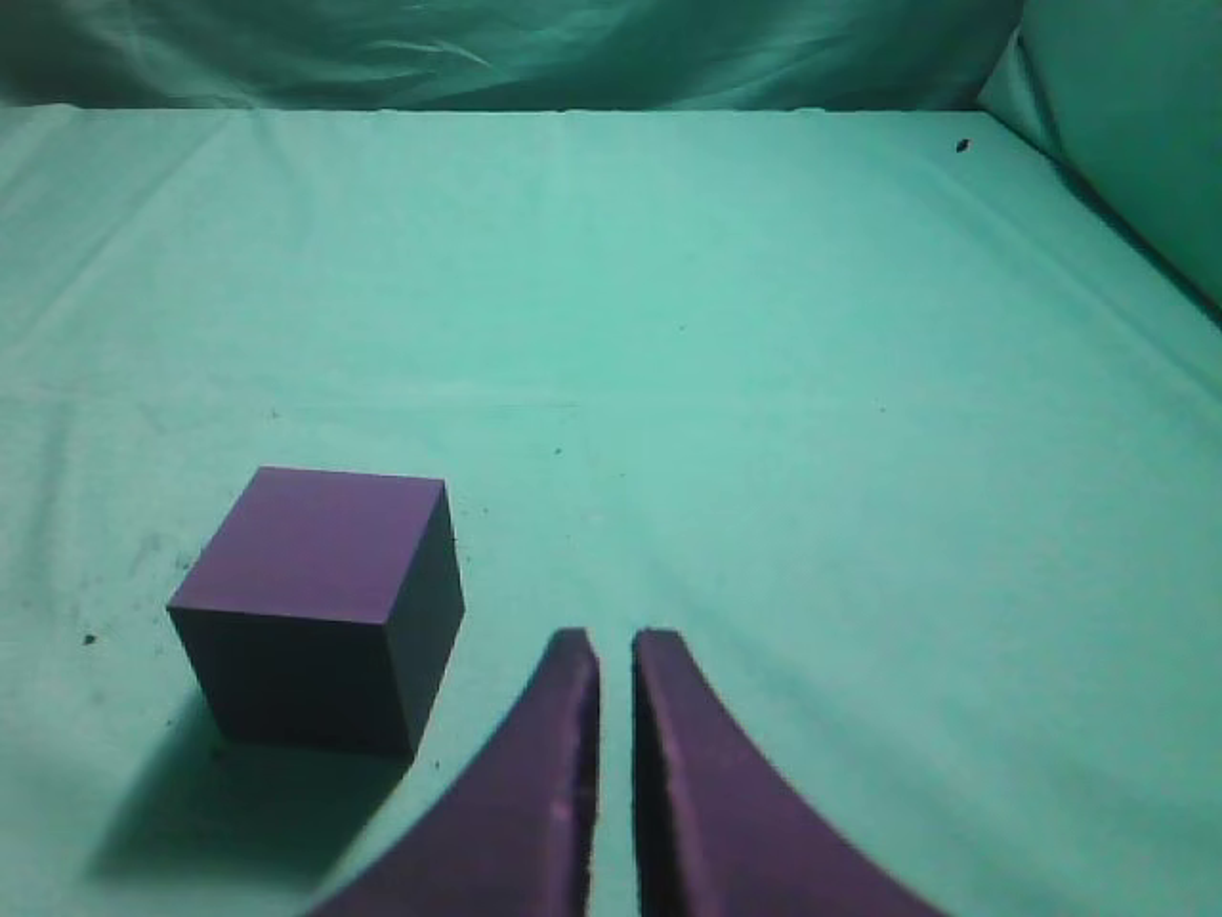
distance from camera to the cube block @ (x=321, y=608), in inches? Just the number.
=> 8.8
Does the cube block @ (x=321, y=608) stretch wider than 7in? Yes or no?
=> No.
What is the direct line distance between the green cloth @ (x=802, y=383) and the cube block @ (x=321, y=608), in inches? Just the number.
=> 9.0
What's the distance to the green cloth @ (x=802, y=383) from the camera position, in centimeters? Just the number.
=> 38.8
